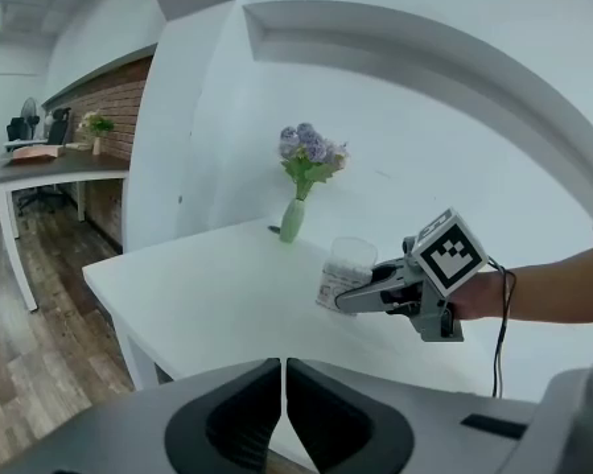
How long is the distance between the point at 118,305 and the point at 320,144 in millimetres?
423

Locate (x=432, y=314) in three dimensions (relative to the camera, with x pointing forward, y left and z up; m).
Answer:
(0.197, -0.159, -0.086)

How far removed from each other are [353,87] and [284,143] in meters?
0.363

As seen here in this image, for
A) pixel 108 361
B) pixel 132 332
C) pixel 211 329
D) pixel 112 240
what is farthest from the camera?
pixel 112 240

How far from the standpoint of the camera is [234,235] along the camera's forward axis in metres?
0.485

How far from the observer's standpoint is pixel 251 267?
0.379m

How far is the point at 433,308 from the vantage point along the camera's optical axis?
0.640ft

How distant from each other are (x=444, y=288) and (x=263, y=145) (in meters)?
0.689

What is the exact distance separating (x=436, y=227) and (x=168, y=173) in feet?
2.533

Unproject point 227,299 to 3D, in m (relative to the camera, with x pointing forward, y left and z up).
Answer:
(0.274, 0.101, -0.091)

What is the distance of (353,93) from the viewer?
1.840ft

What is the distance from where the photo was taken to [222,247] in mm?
409

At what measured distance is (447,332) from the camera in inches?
8.26

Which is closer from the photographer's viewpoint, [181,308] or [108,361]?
[181,308]

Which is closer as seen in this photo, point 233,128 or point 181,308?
point 181,308

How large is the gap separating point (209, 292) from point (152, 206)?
64.5 cm

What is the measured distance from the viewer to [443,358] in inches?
12.06

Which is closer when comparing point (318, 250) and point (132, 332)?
point (132, 332)

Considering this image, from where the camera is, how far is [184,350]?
171mm

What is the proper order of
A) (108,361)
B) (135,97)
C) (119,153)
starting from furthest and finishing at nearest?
1. (119,153)
2. (135,97)
3. (108,361)

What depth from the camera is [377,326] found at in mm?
341

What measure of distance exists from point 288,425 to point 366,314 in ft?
0.886

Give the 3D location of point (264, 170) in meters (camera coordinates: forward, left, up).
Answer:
(0.704, 0.112, 0.241)
